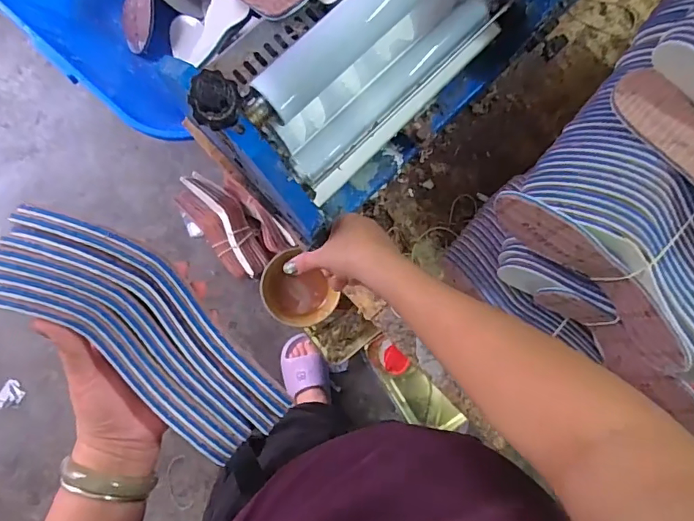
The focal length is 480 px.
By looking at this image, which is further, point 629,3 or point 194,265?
point 194,265

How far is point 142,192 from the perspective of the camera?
1328 mm

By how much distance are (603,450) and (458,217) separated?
40.9cm

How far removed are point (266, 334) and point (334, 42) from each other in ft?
3.157

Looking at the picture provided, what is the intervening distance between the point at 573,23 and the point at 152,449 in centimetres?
74.3

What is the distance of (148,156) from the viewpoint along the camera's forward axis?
1327 mm

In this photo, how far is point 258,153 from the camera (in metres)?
0.406

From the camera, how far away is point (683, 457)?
9.82 inches

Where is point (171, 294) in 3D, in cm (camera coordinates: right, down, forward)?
(-11.7, 2.3, 32.4)

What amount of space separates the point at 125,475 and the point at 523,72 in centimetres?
66.8

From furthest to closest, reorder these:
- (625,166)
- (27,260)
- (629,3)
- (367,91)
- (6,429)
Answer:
(6,429), (629,3), (367,91), (625,166), (27,260)

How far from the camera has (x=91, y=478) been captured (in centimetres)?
35.4

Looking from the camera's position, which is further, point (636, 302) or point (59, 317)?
point (636, 302)

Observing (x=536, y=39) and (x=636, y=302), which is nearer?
(x=636, y=302)

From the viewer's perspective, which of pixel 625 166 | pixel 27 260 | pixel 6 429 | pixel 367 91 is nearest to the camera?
pixel 27 260

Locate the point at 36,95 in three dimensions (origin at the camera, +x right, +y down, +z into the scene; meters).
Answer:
(-0.850, -0.451, 1.325)

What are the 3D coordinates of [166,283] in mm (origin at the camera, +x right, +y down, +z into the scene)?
(-120, 15, 321)

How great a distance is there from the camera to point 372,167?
60.6 cm

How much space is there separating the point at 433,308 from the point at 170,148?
1.139 m

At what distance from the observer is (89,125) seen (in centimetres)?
130.4

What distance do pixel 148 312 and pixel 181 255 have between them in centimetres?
109.6

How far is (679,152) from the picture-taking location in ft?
1.406

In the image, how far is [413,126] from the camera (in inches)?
22.76
